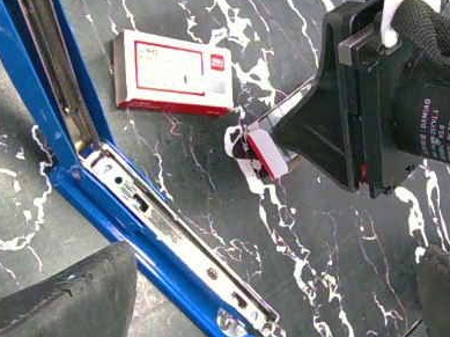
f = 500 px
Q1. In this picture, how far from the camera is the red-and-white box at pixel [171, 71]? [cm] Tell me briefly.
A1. The red-and-white box at pixel [171, 71] sits 28.0 cm from the camera.

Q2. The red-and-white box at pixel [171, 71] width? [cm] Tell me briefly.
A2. The red-and-white box at pixel [171, 71] is approximately 4.1 cm in width.

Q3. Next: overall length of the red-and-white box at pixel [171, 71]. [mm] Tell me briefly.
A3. The actual length of the red-and-white box at pixel [171, 71] is close to 70 mm.

